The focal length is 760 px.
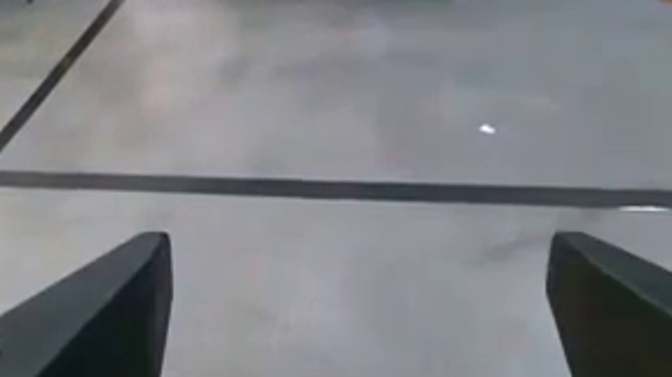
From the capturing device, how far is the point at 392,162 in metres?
2.174

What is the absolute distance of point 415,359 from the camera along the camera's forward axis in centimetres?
167.8

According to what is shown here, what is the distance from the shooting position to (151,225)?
2.120m

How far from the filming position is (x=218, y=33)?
2895 mm

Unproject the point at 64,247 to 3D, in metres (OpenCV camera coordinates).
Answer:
(-0.760, 0.162, 2.101)

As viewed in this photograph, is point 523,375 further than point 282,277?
No

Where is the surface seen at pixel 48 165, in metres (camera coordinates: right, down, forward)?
(-0.931, -0.077, 2.409)

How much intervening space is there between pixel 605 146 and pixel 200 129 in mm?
1223

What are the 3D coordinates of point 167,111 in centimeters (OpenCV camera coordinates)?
(-57.5, -26.4, 255.1)

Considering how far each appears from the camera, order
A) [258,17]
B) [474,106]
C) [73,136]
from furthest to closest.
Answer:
1. [258,17]
2. [73,136]
3. [474,106]

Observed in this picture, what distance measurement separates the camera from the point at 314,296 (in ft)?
6.057

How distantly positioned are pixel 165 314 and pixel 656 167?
209.5cm

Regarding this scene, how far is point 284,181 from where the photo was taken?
7.180 feet

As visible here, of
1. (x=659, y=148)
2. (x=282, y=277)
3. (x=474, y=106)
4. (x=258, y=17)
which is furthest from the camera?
(x=258, y=17)

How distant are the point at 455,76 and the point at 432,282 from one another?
86.4cm

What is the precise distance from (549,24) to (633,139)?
0.663 m

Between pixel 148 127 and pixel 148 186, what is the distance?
11.91 inches

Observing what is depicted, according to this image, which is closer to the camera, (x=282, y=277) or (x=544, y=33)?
(x=282, y=277)

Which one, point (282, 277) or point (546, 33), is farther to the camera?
point (546, 33)

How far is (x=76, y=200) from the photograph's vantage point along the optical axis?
2.257 m

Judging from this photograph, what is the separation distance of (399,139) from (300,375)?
0.834 metres

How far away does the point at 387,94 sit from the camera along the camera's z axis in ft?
7.998

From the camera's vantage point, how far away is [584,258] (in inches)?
3.90
